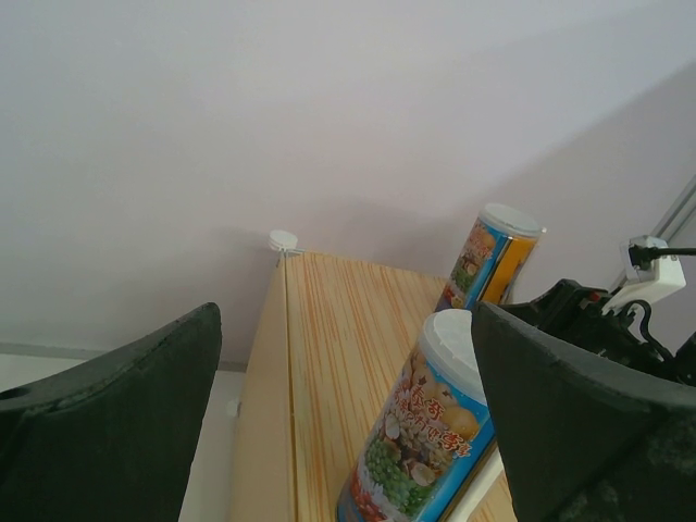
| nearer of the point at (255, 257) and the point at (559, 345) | The point at (559, 345). |
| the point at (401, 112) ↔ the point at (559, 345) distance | 0.539 m. |
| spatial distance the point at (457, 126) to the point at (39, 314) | 0.687 m. |
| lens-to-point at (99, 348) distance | 0.689 m. |
